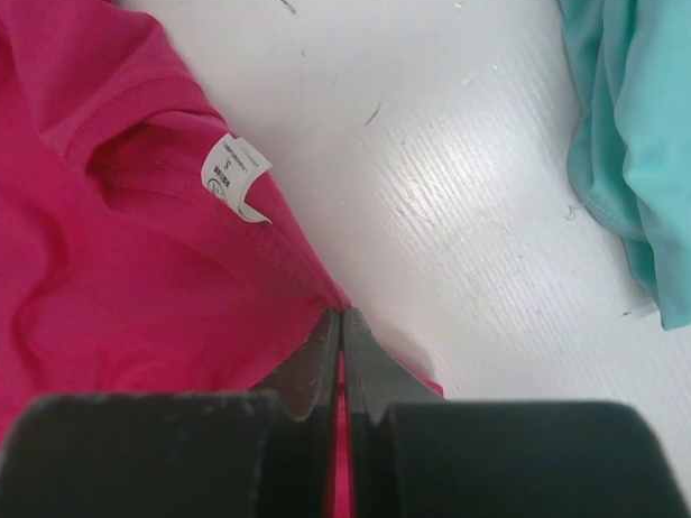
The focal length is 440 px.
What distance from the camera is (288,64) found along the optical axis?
22.0 centimetres

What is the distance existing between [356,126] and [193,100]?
0.259ft

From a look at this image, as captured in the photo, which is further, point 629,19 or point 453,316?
point 453,316

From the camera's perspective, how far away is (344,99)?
222 millimetres

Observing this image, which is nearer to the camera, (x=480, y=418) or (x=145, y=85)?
(x=480, y=418)

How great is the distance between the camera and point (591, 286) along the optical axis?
9.30 inches

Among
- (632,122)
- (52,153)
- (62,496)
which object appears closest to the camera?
(62,496)

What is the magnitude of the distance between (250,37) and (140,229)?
0.111 m

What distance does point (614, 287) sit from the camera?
0.236 metres

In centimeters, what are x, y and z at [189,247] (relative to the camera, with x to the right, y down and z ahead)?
(-8.0, -0.6, 22.2)

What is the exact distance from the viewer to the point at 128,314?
228 millimetres

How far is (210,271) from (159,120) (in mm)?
75

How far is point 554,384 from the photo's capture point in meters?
0.246

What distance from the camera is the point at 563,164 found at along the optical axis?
0.226 meters

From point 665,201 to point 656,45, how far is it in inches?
2.56

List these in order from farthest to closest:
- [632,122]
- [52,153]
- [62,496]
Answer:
[52,153], [632,122], [62,496]

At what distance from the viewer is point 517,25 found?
215 mm

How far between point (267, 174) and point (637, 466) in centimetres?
16.6

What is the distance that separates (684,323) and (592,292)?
0.140 feet

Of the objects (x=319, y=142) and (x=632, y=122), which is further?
(x=319, y=142)

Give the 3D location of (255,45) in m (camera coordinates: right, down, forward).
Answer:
(-0.045, -0.106, 0.219)

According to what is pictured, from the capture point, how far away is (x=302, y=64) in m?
0.220

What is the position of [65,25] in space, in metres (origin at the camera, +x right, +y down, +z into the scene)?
(-0.124, -0.104, 0.194)
